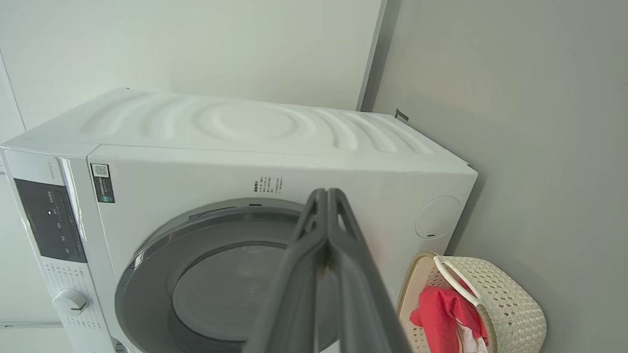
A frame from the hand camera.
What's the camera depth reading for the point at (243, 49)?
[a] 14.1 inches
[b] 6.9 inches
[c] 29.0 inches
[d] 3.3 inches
[c] 29.0 inches
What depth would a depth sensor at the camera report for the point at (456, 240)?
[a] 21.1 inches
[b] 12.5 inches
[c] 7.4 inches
[a] 21.1 inches
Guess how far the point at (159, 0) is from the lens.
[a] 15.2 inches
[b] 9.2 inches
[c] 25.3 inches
[c] 25.3 inches
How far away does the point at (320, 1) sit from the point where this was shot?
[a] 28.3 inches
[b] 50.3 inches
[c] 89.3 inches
[a] 28.3 inches
